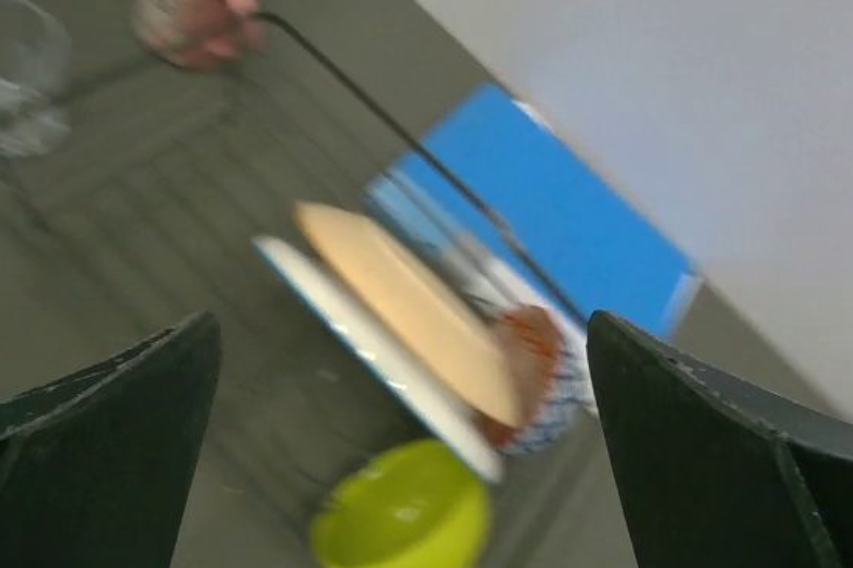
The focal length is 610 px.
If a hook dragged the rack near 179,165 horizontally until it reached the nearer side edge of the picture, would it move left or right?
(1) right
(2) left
(2) left
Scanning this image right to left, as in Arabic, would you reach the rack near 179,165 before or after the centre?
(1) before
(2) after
(2) after
